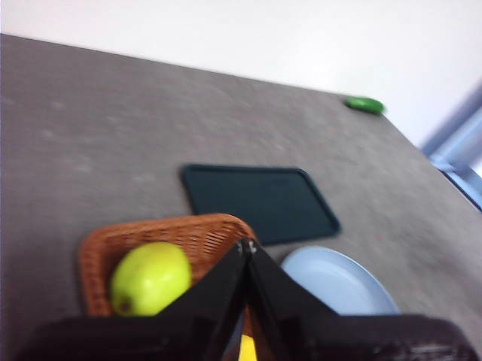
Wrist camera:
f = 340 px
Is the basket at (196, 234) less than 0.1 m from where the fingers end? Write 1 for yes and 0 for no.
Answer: 0
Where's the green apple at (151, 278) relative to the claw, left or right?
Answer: left
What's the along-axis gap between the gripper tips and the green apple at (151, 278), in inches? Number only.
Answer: 5.7
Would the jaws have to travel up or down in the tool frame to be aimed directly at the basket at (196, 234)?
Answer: down
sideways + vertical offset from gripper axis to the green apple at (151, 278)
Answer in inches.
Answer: left 3.4, down 4.7
